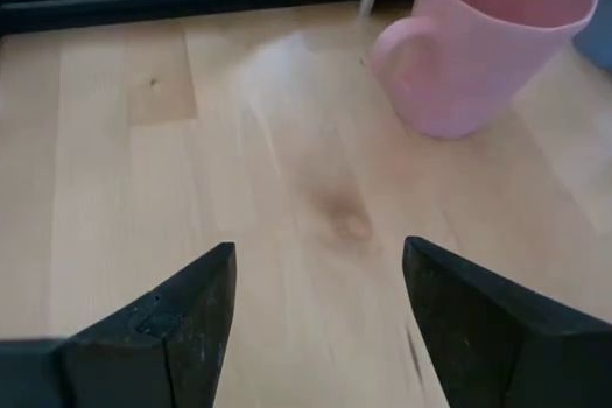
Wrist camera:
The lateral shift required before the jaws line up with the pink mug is 9 centimetres to the right.
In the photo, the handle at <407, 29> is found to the right of the gripper.
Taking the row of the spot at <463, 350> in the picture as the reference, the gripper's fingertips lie above it.
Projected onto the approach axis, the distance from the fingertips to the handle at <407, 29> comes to 13 centimetres.
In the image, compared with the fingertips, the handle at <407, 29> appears higher.
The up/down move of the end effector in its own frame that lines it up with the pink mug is 7 centimetres up.
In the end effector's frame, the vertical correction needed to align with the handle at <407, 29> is 7 centimetres up.
